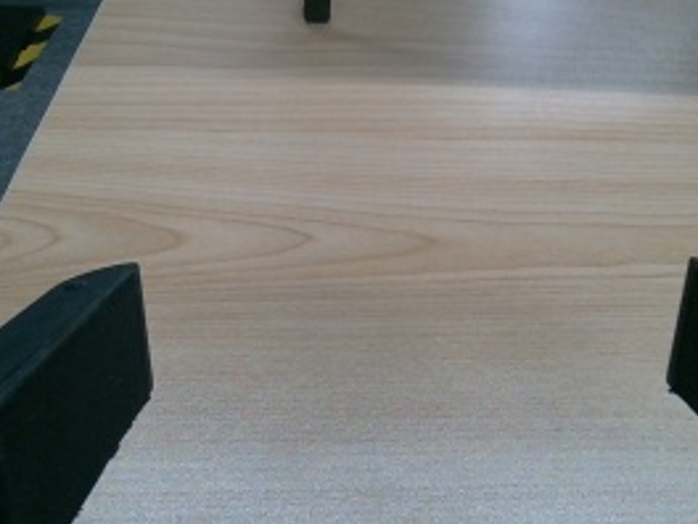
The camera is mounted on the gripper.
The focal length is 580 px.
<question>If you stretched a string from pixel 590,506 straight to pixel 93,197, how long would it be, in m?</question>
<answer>Somewhere around 0.130m.</answer>
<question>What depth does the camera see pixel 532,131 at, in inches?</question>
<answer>Depth: 7.1in.</answer>
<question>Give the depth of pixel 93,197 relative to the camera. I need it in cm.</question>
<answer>Roughly 14.5cm from the viewpoint.</answer>
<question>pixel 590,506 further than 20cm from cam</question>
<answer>No.</answer>
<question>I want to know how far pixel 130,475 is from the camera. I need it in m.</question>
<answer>0.101m from the camera.</answer>
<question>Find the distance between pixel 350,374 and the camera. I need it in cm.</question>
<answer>11.7cm.</answer>
